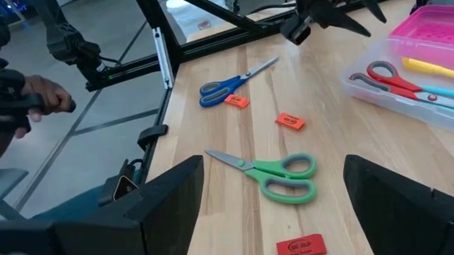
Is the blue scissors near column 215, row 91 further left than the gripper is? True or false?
true
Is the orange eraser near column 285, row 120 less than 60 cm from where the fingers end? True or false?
true
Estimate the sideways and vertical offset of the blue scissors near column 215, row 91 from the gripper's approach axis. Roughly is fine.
8 cm to the left, 8 cm down
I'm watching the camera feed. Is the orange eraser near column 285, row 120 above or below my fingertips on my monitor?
above
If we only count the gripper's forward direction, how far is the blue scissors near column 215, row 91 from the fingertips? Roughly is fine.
43 cm
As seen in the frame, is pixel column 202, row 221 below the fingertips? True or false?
true
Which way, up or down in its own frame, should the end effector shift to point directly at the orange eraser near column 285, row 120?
down
